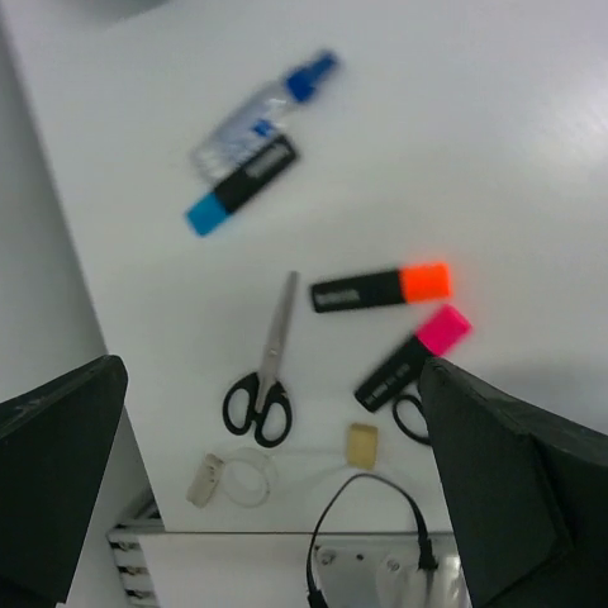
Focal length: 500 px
> Which way would a fan aimed from the pink-and-black marker at <447, 326> at the blue cap at <304, 79> push the air, left or right as seen by the camera?
left
> To reach the pink-and-black marker at <447, 326> starting at the blue cap at <304, 79>, which would be the wrong way to move in the image, left or right?
left
